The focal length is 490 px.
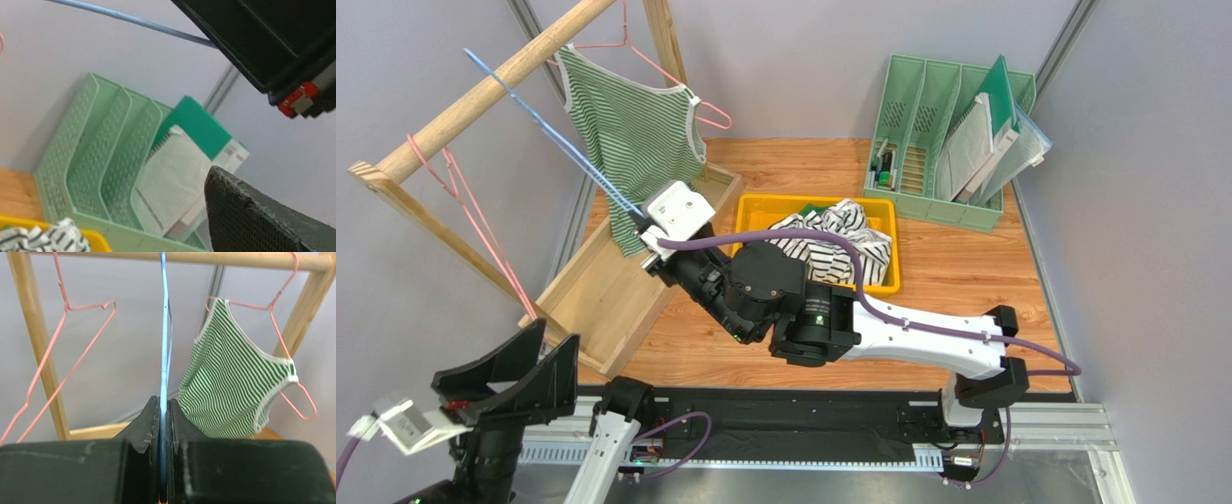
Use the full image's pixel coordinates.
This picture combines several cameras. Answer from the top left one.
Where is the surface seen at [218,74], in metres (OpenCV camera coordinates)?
(0.118, -0.128, 1.268)

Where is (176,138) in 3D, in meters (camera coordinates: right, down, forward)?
(0.013, 0.026, 1.082)

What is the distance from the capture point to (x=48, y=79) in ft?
3.304

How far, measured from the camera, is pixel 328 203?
3.441 feet

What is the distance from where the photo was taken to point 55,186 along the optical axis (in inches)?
38.85

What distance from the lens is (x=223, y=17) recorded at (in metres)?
0.266

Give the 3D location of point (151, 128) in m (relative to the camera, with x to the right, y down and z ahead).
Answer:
(-0.041, 0.005, 1.089)

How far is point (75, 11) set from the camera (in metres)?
0.965

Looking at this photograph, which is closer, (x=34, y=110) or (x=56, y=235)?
(x=56, y=235)

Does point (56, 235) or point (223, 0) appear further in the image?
point (56, 235)

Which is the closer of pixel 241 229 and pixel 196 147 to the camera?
pixel 241 229

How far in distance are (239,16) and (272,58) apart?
0.027 metres

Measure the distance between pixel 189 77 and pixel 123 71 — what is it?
0.626ft

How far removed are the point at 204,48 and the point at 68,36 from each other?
358 mm

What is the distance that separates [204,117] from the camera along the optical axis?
1069 millimetres

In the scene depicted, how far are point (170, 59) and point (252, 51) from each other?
2.956ft

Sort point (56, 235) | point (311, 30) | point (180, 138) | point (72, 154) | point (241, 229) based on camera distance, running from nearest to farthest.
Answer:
point (241, 229) → point (311, 30) → point (56, 235) → point (72, 154) → point (180, 138)

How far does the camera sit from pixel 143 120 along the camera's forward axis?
1.095m

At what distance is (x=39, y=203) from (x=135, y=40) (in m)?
0.407

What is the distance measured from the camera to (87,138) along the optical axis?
3.413 ft

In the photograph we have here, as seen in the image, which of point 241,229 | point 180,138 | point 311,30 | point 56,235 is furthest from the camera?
point 180,138

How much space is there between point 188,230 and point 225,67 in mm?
444

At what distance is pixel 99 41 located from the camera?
1.029 metres
